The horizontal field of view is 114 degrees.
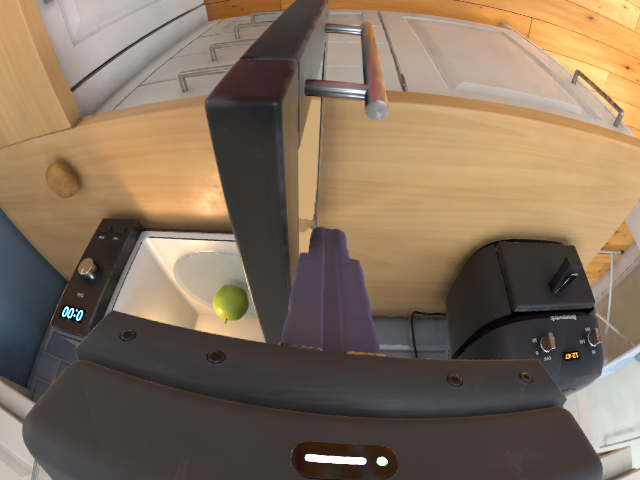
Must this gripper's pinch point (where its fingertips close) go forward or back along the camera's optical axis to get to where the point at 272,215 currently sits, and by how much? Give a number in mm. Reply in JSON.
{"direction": "back", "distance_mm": 63}

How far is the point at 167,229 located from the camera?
0.613m

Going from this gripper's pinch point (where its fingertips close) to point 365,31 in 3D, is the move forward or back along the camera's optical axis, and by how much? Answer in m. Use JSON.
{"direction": "forward", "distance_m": 0.020}

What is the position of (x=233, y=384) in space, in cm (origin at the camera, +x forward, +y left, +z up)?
(6.2, 1.8, -3.1)

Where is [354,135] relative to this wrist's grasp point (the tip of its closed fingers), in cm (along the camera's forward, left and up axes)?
(22.3, -4.4, 15.0)

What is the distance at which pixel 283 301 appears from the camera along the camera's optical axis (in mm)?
212

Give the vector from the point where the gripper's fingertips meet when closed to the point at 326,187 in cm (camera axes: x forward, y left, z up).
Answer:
(30.6, -0.6, 8.8)

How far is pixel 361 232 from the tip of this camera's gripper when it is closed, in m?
0.393

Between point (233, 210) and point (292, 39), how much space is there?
0.094m

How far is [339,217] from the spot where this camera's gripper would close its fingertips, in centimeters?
36.3

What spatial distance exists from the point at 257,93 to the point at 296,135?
4.8 cm

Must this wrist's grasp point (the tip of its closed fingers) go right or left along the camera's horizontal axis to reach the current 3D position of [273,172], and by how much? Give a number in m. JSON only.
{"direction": "left", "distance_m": 0.023}

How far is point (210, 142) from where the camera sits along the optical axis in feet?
1.501

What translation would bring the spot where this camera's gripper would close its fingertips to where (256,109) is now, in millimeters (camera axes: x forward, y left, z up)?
(-106, 26, 48)

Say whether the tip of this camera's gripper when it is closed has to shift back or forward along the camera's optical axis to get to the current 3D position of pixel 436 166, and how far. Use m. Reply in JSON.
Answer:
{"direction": "forward", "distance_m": 0.248}

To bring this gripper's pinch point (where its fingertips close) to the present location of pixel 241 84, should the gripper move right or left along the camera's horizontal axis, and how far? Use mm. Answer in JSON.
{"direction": "left", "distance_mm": 33}

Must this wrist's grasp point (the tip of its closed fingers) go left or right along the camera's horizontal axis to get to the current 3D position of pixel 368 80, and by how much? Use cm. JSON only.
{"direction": "right", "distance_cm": 2.3}

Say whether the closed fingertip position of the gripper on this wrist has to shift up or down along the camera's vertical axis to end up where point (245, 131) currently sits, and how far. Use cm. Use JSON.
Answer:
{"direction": "up", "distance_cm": 4.3}

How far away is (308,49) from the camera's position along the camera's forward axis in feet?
0.502

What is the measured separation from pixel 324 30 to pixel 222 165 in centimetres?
20.3
